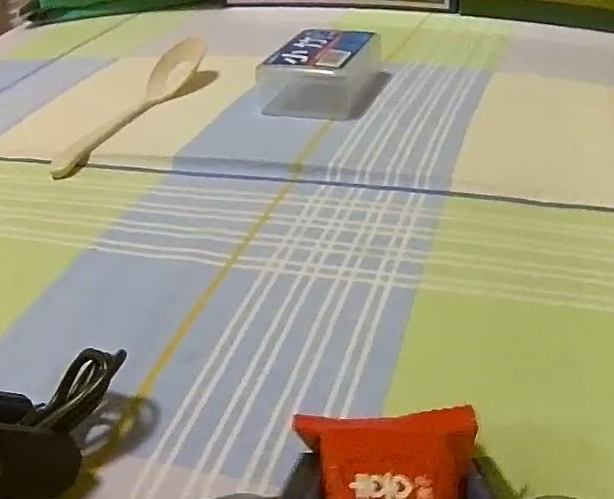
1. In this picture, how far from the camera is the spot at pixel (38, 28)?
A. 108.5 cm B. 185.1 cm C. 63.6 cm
C.
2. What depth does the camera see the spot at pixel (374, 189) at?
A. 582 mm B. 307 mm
B.
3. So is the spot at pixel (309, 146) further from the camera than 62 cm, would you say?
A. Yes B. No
B.
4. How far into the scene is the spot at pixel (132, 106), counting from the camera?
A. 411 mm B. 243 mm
A.
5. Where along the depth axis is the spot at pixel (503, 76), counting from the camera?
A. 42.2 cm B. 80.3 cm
A.
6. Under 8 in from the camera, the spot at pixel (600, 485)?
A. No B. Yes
B.
